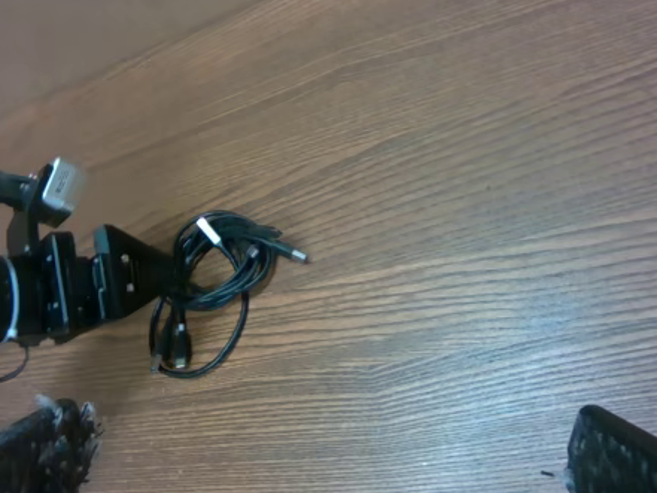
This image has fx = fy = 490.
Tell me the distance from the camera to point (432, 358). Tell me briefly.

About 33.8 cm.

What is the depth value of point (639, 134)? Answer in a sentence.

It's 33.9 cm away.

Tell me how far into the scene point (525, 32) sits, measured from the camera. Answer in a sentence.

Point (525, 32) sits about 41.1 cm away.

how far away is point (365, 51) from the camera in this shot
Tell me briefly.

Roughly 47.8 cm.

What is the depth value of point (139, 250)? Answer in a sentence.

It's 36.7 cm away.

